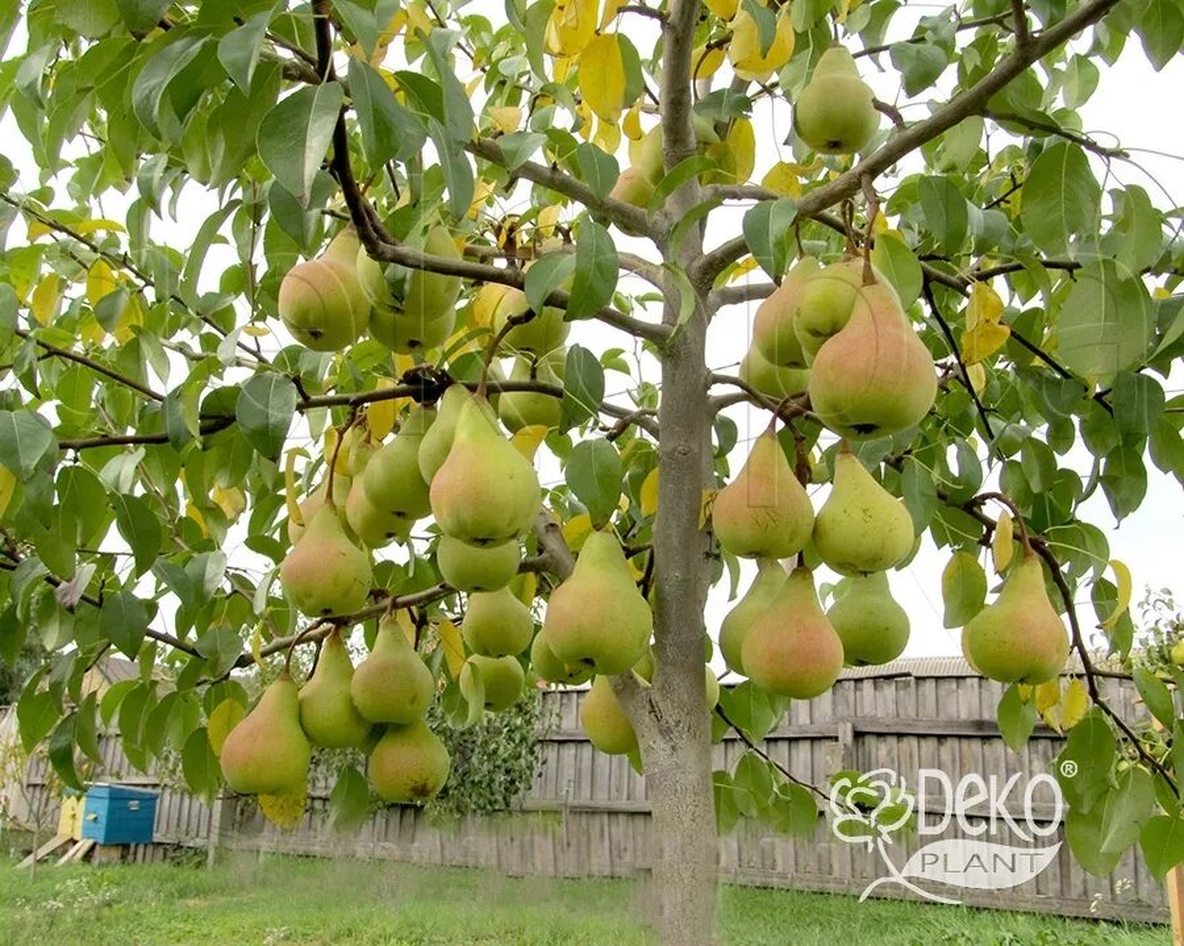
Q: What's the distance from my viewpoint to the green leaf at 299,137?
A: Around 1.09 metres.
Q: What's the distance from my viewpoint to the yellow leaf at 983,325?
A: Around 1.49 metres.
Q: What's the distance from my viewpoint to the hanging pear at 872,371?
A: Around 1.24 metres.
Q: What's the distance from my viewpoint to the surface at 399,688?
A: Around 1.54 metres.
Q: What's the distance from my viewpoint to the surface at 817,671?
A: Around 1.38 metres.
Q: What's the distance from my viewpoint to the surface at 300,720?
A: Around 1.56 metres.
